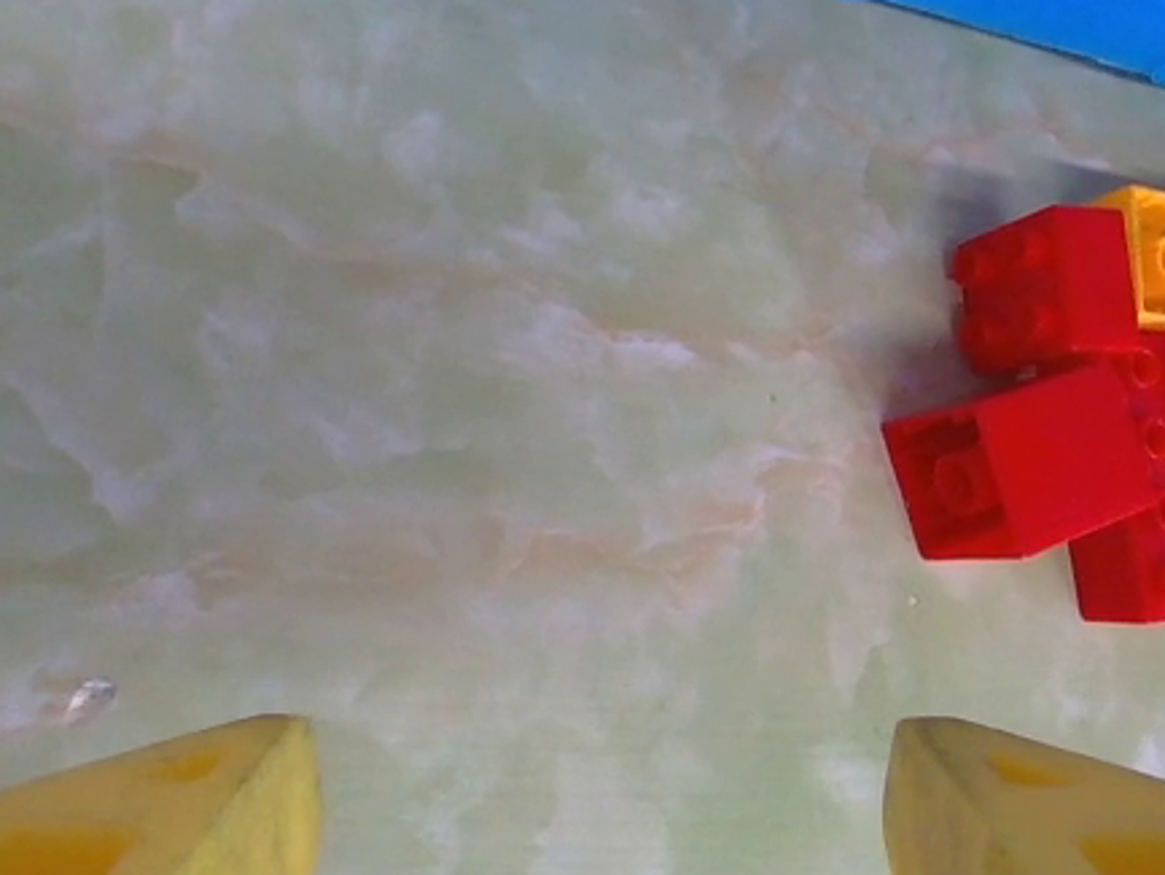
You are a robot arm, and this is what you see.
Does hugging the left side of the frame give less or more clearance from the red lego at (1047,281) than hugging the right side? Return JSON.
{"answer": "more"}
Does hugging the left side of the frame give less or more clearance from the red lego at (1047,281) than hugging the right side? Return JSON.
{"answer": "more"}
